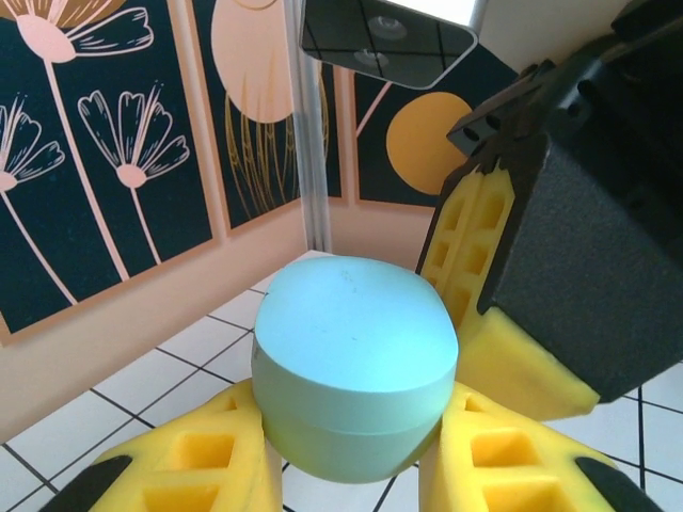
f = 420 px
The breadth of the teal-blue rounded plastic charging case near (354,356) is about 3.6 cm.
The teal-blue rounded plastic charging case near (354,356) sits 6.9 cm from the camera.
